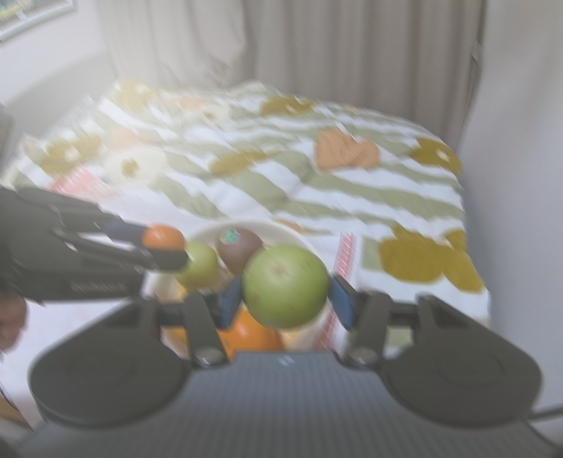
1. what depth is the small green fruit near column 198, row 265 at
roughly 0.272 metres
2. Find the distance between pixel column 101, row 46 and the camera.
roughly 1.177 metres
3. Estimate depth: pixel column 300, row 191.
roughly 0.731 metres
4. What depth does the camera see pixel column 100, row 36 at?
roughly 1.128 metres
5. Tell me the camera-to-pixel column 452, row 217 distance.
roughly 0.604 metres
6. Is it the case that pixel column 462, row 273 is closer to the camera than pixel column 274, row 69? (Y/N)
Y
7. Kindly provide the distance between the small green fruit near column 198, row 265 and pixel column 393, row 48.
roughly 1.231 metres
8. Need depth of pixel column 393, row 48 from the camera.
roughly 0.957 metres
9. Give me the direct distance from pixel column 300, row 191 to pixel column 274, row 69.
roughly 0.868 metres
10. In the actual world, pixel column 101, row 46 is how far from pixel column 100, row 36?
roughly 0.082 metres
